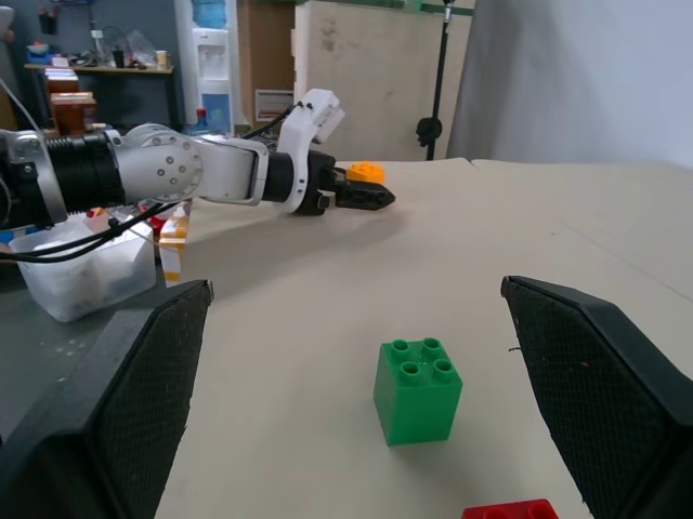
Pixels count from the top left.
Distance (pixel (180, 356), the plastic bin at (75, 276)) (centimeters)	132.4
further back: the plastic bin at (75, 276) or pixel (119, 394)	plastic bin at (75, 276)
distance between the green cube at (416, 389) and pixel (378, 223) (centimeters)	27.1
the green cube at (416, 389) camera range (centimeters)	18.9
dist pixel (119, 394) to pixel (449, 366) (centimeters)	16.5
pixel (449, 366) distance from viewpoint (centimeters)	19.9
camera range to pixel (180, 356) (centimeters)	8.0
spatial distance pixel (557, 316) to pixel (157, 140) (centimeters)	31.9
